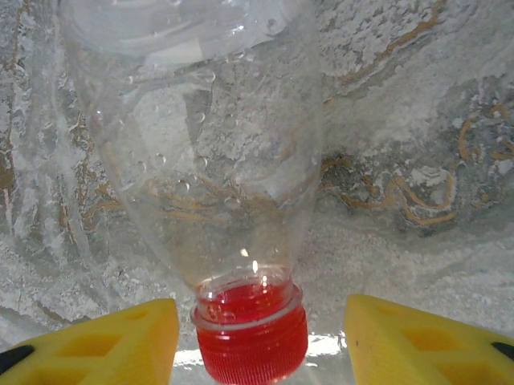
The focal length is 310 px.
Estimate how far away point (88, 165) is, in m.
0.135
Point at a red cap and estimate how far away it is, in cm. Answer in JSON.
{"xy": [258, 350], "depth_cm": 8.6}
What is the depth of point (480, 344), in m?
0.062
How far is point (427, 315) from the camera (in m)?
0.075
